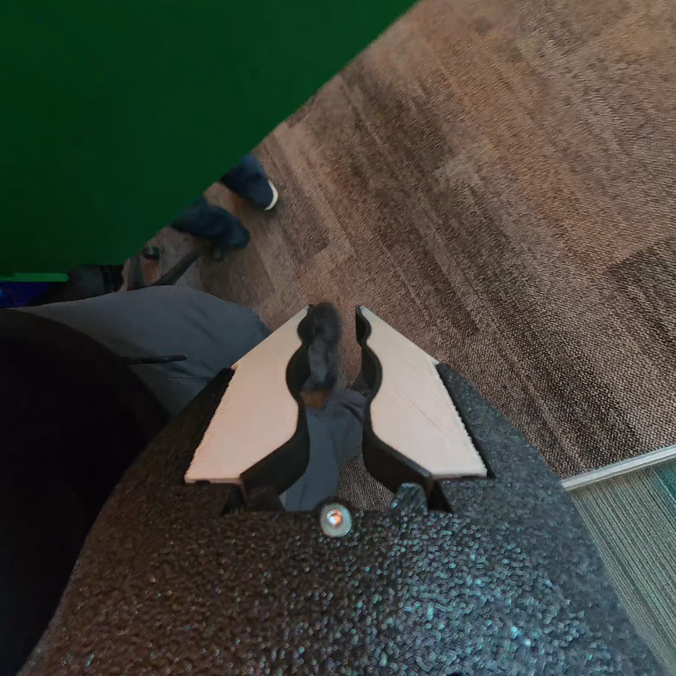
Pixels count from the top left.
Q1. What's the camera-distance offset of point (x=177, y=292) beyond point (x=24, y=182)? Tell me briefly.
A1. Point (x=177, y=292) sits 215 millimetres further back.

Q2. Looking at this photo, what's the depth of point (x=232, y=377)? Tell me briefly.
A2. I'd say 90 millimetres.

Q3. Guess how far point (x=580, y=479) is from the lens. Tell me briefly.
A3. Roughly 731 millimetres from the viewpoint.

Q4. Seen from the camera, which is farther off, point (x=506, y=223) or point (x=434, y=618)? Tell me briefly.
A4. point (x=506, y=223)

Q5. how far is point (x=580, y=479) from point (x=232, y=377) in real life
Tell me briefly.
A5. That's roughly 985 millimetres.

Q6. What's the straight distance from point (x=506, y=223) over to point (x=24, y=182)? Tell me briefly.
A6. Best guess: 977 millimetres.

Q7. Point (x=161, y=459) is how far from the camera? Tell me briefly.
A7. Maybe 65 millimetres.

